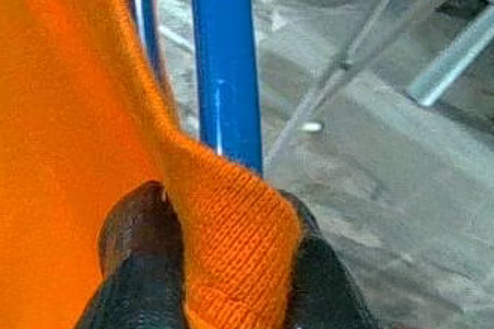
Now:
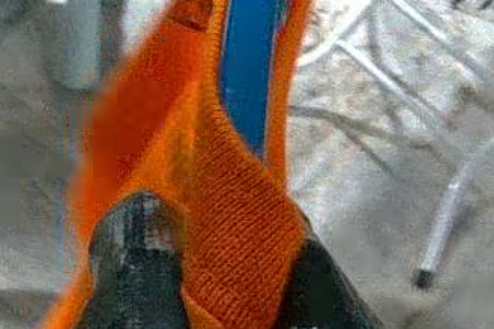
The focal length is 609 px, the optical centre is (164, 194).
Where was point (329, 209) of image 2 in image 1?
hidden
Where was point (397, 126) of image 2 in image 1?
hidden
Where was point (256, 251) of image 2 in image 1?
moved
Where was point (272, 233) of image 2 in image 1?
on the gripper
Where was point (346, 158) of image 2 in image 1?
hidden
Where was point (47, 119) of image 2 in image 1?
out of view
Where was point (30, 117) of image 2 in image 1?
out of view
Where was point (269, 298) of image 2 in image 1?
on the gripper
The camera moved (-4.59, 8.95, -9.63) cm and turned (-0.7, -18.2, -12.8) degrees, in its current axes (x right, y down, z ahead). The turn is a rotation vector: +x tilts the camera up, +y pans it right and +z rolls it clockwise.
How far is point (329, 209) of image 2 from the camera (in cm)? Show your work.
Same point in image 1: hidden, so can't triangulate
Depth by eye ≈ 112.1 cm
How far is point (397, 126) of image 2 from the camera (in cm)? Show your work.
Same point in image 1: hidden, so can't triangulate
Depth by eye ≈ 126.4 cm
